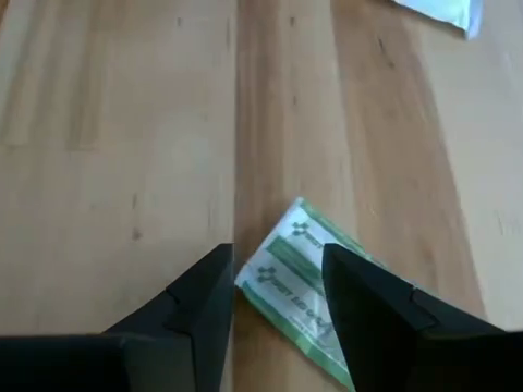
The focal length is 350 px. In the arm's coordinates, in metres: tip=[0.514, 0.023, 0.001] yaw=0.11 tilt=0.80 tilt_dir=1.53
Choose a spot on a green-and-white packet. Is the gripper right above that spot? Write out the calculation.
Green-and-white packet: at (280, 278)
Spot straight below the gripper: (281, 258)
Error right in the image ≈ -0.001 m
Error up in the image ≈ -0.006 m
Image right, in the arm's axes = (cos(yaw), sin(yaw)) = (cos(0.11), sin(0.11)) = (0.994, 0.110)
Image up, in the arm's axes = (-sin(yaw), cos(yaw)) = (-0.110, 0.994)
Move = error right · image right + error up · image up = -0.001 · (0.994, 0.110) + (-0.006) · (-0.110, 0.994) = (0.000, -0.006) m
Target = tip + move = (0.514, 0.023) + (0.000, -0.006) = (0.514, 0.017) m
Distance to move = √(0.000² + (-0.006)²) = 0.006 m
Lined up (within 0.02 m)? 0.006 < 0.02, so yes
